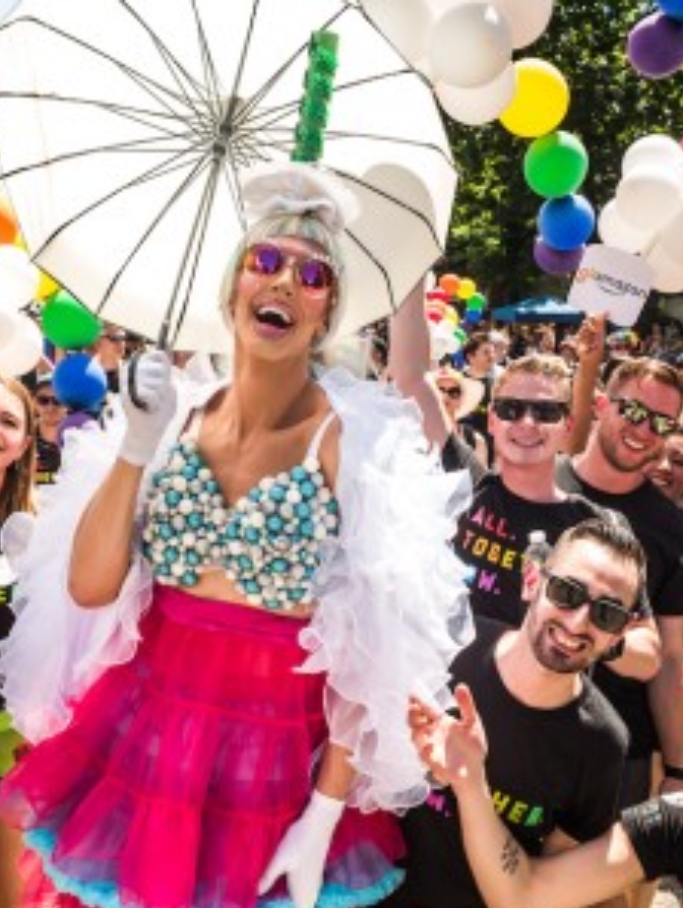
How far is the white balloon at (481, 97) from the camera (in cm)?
372.3
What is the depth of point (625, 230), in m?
5.043
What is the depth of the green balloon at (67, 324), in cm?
595.3
